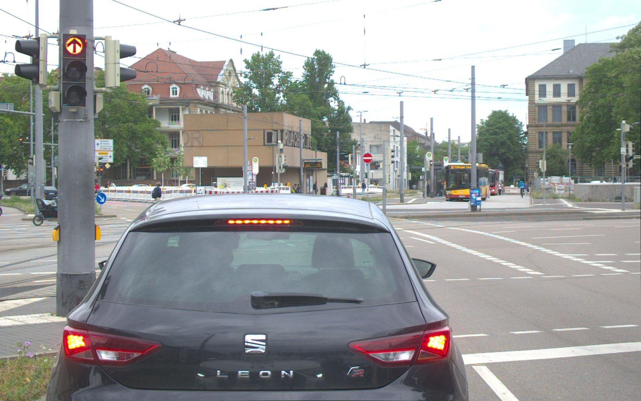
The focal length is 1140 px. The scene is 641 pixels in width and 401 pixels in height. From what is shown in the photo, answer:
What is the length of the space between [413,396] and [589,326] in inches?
350

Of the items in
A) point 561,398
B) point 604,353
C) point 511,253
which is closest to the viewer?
point 561,398

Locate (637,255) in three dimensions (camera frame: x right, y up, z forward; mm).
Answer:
(7204, -1317, 25803)

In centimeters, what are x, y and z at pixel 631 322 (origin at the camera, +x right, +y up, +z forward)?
(364, -145, 1328)

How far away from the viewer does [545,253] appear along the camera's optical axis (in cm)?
2584

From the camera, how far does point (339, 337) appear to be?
14.0 ft

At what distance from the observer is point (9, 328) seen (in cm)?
1204

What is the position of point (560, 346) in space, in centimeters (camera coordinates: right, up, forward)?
(234, -144, 1104)

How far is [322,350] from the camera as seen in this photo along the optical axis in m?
4.19

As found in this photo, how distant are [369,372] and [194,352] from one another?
655 millimetres

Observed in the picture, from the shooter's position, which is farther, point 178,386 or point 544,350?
point 544,350

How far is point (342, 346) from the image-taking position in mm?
4296

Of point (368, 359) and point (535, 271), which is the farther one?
point (535, 271)

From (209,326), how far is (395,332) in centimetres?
70

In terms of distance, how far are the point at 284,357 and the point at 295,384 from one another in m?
0.11

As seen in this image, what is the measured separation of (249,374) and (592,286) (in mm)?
14853

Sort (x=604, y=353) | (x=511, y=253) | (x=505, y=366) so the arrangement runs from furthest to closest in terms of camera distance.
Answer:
(x=511, y=253) > (x=604, y=353) > (x=505, y=366)

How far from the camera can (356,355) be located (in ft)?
13.9

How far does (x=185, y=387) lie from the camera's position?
423 centimetres

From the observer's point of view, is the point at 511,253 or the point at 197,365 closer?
the point at 197,365

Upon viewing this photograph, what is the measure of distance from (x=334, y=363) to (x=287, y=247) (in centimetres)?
56

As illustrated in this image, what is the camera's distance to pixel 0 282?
18.8 metres

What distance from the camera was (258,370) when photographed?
4.23 meters
